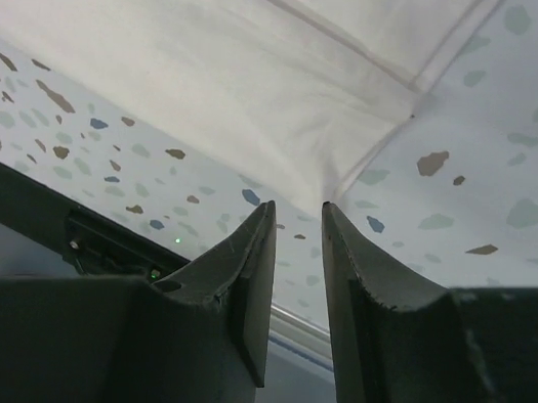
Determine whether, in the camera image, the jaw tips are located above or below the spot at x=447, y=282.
above
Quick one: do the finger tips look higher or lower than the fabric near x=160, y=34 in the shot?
lower
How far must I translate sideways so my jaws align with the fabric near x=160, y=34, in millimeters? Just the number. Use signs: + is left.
+75
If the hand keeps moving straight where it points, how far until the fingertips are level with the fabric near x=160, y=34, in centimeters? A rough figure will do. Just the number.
11
